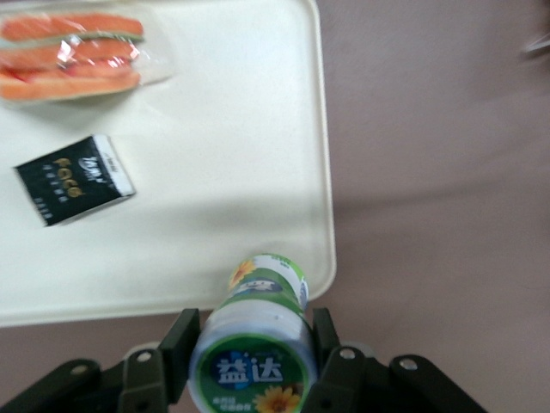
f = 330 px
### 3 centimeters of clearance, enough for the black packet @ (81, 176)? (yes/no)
no

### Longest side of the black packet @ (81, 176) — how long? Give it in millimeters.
74 millimeters

